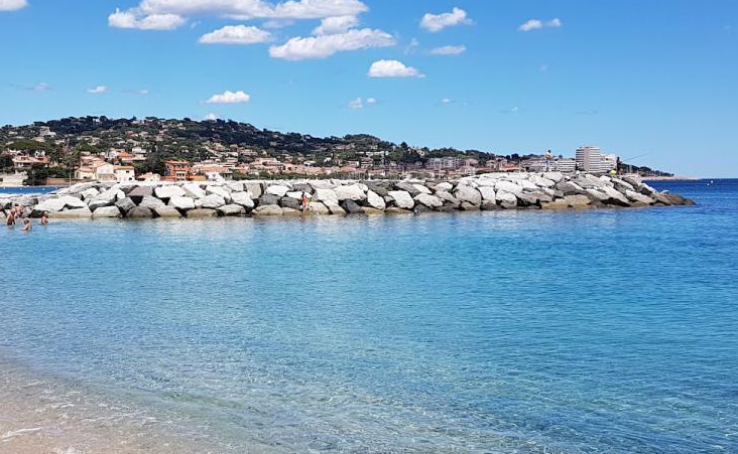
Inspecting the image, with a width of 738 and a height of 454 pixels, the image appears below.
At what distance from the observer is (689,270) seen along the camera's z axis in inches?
985

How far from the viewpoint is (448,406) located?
9.01 m

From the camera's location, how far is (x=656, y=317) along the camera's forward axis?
15928 millimetres

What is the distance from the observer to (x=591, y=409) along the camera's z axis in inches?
355

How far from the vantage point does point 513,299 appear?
59.1ft

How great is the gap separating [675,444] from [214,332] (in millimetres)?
7858

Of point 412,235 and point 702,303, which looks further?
point 412,235

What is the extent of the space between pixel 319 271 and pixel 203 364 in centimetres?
1274

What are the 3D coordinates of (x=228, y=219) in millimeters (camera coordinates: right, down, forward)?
(-8842, -432, 51202)

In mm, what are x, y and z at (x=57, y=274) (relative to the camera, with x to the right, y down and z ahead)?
(-8718, 1330, 22416)

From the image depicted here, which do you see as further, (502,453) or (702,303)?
(702,303)

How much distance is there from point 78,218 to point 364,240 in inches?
948

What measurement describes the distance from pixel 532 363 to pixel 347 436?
4309 mm

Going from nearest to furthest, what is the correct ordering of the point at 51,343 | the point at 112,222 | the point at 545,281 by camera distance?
the point at 51,343
the point at 545,281
the point at 112,222

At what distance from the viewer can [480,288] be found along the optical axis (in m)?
19.9

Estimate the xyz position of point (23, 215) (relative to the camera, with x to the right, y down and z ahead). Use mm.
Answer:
(-21545, -696, 49762)

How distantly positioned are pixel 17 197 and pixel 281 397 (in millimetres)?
67575

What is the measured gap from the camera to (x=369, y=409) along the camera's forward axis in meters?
8.83

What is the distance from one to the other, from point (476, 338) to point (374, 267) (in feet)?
38.7

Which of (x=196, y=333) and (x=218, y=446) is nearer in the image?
(x=218, y=446)

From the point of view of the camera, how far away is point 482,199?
64.5m

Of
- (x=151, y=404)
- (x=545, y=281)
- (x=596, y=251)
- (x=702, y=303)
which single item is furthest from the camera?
(x=596, y=251)

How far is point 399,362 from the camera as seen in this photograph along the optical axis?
11.4m
